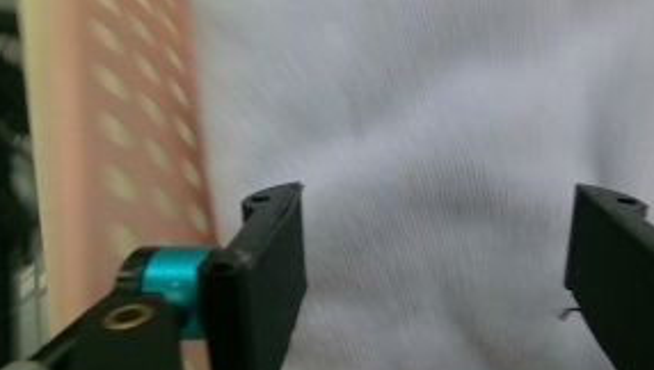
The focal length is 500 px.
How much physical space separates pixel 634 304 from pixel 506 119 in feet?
0.378

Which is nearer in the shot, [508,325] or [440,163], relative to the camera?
[508,325]

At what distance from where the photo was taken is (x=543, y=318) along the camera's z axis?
15.4cm

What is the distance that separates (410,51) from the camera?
19.9 cm

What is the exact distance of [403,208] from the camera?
0.179 m

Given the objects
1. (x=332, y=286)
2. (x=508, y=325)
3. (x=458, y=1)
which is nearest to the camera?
(x=508, y=325)

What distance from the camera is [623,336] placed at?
78 mm

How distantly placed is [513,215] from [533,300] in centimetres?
3.0

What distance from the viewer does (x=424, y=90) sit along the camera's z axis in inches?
7.59

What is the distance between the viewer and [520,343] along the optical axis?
154 millimetres

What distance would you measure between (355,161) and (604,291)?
0.116m

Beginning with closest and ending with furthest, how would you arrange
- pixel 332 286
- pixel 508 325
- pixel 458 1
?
pixel 508 325, pixel 332 286, pixel 458 1

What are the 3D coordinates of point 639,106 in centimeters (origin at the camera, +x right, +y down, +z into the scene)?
(11.3, -2.9, 16.8)

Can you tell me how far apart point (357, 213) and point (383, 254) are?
1.8 cm

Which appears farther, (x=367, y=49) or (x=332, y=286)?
(x=367, y=49)

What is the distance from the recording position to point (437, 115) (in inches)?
7.42

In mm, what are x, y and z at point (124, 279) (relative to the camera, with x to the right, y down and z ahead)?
(-31, 15, 81)

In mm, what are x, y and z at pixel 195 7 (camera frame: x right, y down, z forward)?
(-53, -72, 213)

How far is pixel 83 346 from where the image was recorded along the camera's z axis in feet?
0.210

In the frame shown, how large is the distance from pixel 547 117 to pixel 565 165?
2.0cm

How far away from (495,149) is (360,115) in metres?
0.054

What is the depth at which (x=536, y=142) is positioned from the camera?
17.4 cm
